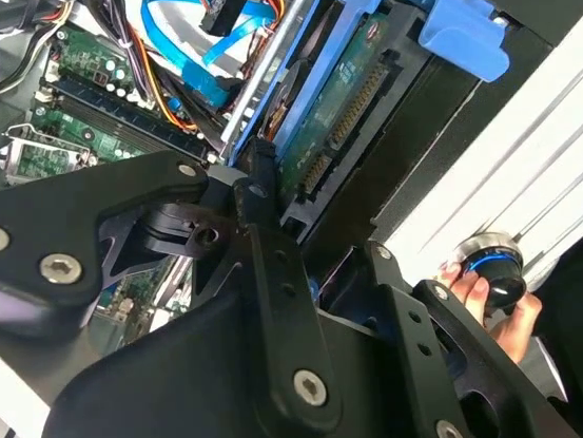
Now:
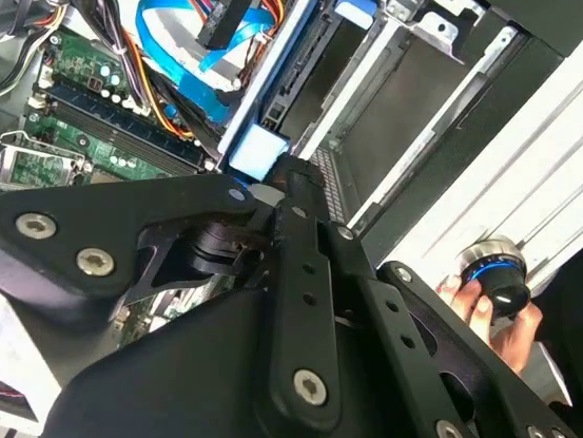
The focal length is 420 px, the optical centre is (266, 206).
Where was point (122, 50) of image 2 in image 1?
[128, 43]
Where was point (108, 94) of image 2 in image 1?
[113, 88]
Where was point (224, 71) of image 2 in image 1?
[226, 65]
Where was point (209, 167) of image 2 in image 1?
[211, 159]
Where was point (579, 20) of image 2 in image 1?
[567, 12]
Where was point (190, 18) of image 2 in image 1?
[193, 11]
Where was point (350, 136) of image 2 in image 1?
hidden
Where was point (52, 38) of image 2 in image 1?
[58, 33]
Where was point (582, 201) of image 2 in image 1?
[577, 194]
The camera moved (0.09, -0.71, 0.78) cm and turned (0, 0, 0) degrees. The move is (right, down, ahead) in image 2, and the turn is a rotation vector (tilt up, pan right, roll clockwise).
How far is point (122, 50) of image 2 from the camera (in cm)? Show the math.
Match in image 1: (128, 43)
Lens distortion: small
Corrected for the turn = (128, 43) rotated by (0, 0, 0) degrees = (128, 43)
Disparity in y = 43 - 50 = -7 px, too small to triangulate
Estimated depth ≈ 26.8 cm
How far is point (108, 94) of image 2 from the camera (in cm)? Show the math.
Match in image 1: (113, 88)
Lens distortion: small
Corrected for the turn = (113, 88) rotated by (0, 0, 0) degrees = (113, 88)
Disparity in y = 88 - 94 = -6 px, too small to triangulate
Estimated depth ≈ 33.5 cm
